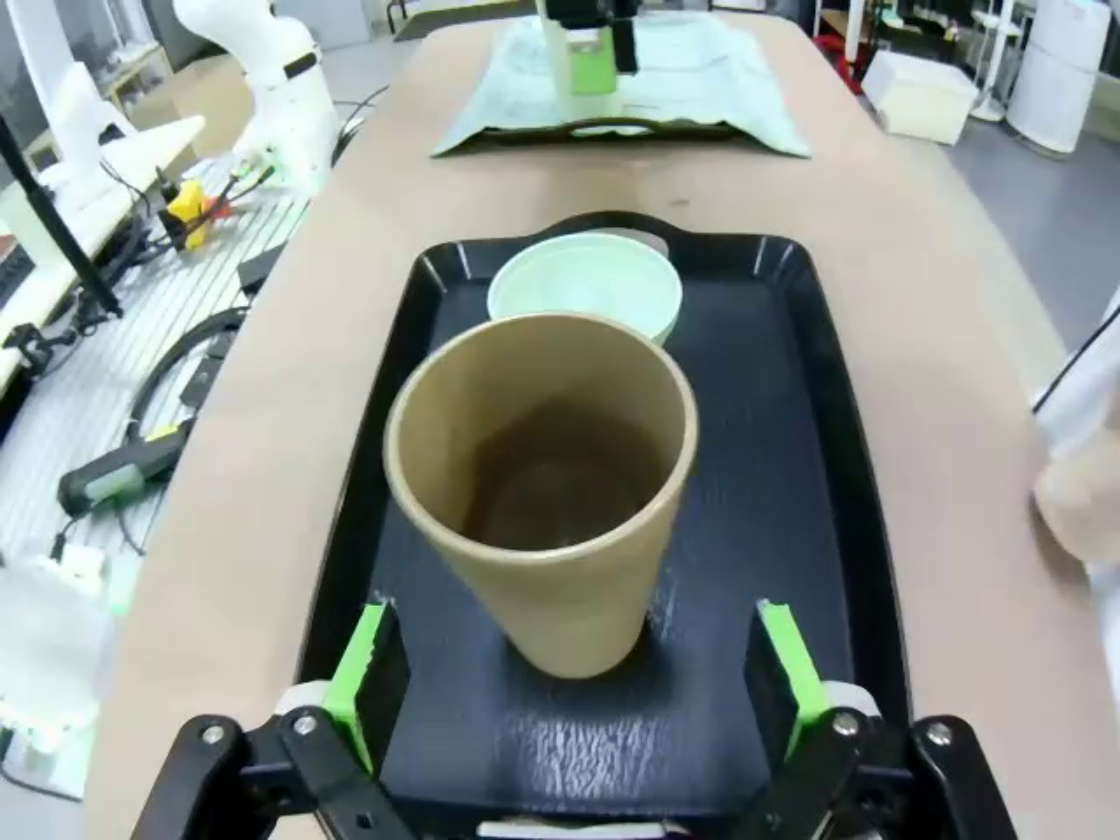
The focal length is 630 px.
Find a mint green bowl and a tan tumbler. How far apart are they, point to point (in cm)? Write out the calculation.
Mint green bowl: pixel (604, 275), depth ~ 38.5 cm
Tan tumbler: pixel (543, 433), depth ~ 23.9 cm
Offset in the image plane ~ 10.3 cm
Depth offset = 38.5 - 23.9 = 14.6 cm
Straight-line distance = sqrt(offset in the image plane**2 + depth offset**2) = sqrt(10.3**2 + 14.6**2) = 17.9 cm
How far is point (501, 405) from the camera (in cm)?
22.2
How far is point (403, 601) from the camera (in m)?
0.32
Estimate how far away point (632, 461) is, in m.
0.23
